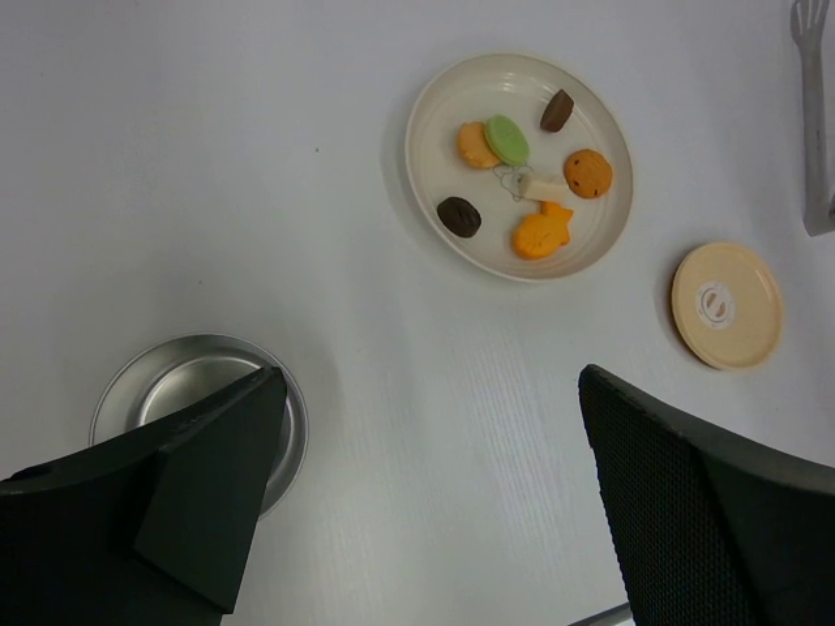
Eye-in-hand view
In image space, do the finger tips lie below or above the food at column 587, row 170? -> below
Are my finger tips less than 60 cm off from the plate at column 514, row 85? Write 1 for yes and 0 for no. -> 1
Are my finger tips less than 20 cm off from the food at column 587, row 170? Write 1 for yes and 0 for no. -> 0
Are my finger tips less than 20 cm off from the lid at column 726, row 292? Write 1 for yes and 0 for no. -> 0
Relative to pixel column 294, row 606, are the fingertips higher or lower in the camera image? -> higher
